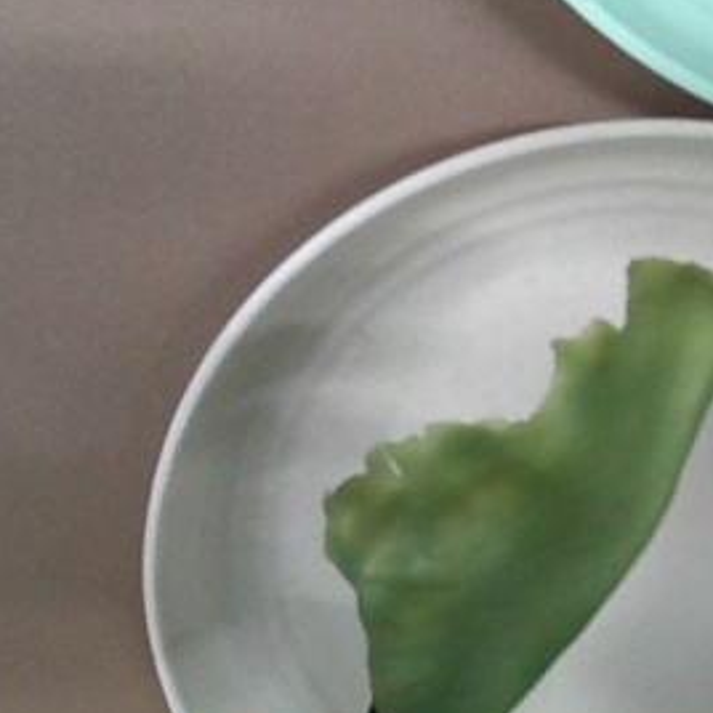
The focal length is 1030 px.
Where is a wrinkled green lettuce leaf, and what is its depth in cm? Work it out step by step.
Pixel: (482, 538)
Endpoints: (367, 663), (710, 270)
Size in the image = sqrt((710 - 367)^2 + (663 - 270)^2) = 522 px
Real size: about 6.2 cm
Distance = focal length * real size / size in the image = 1030 * 6.2 / 522 = 12.2 cm
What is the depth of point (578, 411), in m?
0.12
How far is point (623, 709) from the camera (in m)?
0.24
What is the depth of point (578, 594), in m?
0.12
